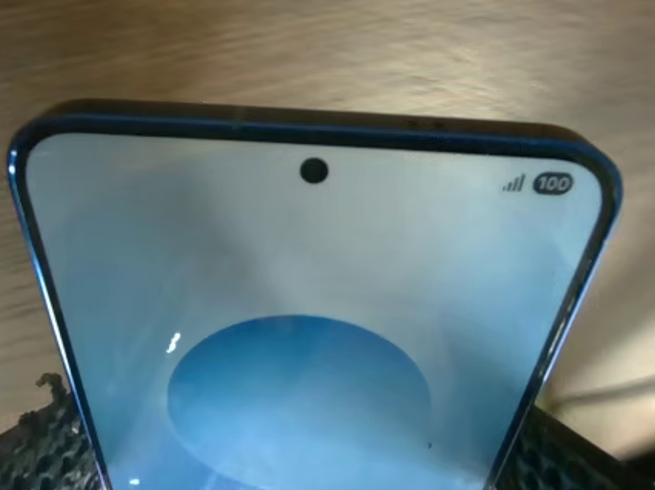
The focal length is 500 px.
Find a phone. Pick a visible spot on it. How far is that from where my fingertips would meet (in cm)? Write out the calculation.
Where the fingertips would meet: at (301, 422), depth ≈ 9.5 cm
Phone: at (314, 268), depth ≈ 7.0 cm
Forward = object depth - fingertip depth = 7.0 - 9.5 = -2.5 cm
Right of the fingertips ≈ 0.2 cm
Down from the fingertips ≈ -3.1 cm
Distance = sqrt(forward^2 + right^2 + down^2) = sqrt((-2.5)^2 + 0.2^2 + (-3.1)^2) = 4.0 cm
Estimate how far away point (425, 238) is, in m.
0.07
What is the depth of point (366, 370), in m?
0.08
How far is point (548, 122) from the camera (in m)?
0.13
